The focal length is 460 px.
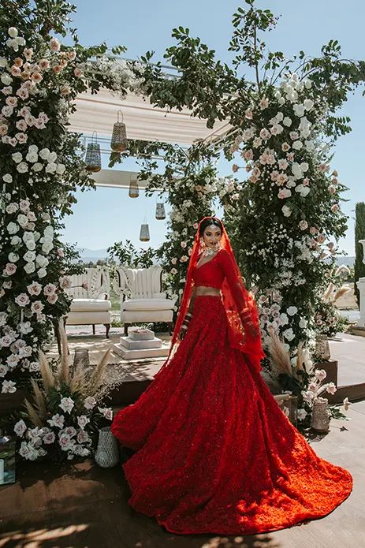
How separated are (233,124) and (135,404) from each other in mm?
2556

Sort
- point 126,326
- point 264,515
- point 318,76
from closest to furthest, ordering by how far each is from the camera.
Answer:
point 264,515 < point 318,76 < point 126,326

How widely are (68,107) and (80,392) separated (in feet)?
6.99

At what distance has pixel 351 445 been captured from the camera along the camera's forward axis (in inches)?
139

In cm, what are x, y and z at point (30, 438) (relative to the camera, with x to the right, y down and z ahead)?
(-104, 112, 318)

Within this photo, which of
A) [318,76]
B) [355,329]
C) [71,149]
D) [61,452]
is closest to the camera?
[61,452]

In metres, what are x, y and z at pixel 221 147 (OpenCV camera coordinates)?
(0.51, -1.69, 6.18)

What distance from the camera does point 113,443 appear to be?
3188mm

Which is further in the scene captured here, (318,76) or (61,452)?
(318,76)

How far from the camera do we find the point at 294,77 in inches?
154

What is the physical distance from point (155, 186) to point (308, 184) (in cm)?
291

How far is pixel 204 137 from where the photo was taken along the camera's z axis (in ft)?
21.3

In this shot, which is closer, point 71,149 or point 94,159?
point 71,149

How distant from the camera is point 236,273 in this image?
3164mm

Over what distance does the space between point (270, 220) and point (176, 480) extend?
236 centimetres

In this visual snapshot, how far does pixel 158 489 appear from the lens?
2.53 metres

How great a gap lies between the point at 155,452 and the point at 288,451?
2.78 feet

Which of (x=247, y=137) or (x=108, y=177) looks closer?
(x=247, y=137)

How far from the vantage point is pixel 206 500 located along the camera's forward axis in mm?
2525

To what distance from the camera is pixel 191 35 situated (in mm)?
3656

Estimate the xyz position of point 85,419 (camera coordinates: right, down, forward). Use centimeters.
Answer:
(-69, 103, 329)

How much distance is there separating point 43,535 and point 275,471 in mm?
1337

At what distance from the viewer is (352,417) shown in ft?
13.7
